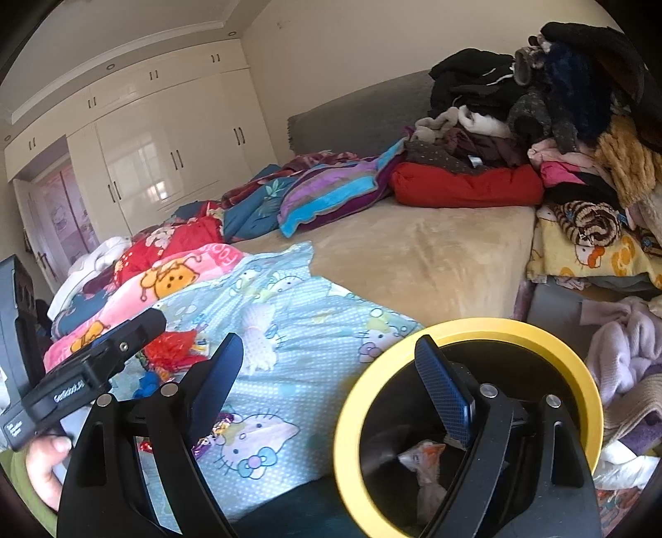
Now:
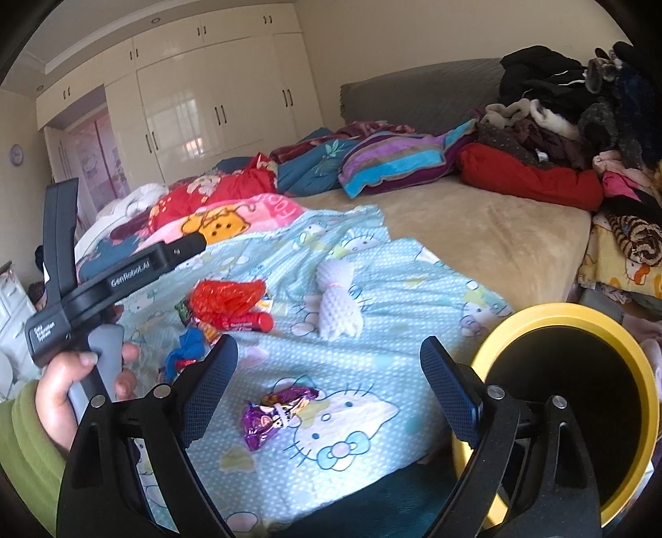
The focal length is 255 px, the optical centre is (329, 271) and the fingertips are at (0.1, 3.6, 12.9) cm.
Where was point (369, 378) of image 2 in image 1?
[276, 404]
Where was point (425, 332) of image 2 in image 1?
[325, 362]
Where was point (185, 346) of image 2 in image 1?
[144, 387]
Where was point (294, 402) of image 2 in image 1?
[216, 424]
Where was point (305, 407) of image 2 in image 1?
[226, 428]
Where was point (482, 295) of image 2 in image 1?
[387, 321]
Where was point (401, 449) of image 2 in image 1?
[305, 462]
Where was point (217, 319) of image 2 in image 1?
[167, 364]
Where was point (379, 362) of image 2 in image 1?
[284, 390]
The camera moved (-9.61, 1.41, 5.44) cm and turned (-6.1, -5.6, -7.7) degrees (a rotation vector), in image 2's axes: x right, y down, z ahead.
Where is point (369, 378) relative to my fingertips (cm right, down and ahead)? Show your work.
Match in image 1: (276, 404)
Lens distortion: too large to triangulate
Depth by eye ≈ 24.1 cm
Right of the camera ≈ 4.1 cm
Down from the camera ≈ 10.9 cm
From the fingertips = (right, down, depth) − fingertips = (4.1, 10.9, 24.1) − (0.1, 3.6, 12.9) = (4.0, 7.3, 11.2) cm
Between the fingers? no
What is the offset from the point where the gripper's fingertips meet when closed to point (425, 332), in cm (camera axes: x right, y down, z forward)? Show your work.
Match in image 1: (325, 362)
Lens distortion: too large to triangulate
Depth by eye ≈ 26.9 cm
Right of the camera ≈ 11.0 cm
Down from the camera ≈ 6.9 cm
From the fingertips = (right, down, depth) − fingertips = (11.0, 6.9, 26.9) − (0.1, 3.6, 12.9) = (10.9, 3.3, 14.0) cm
Between the fingers? no
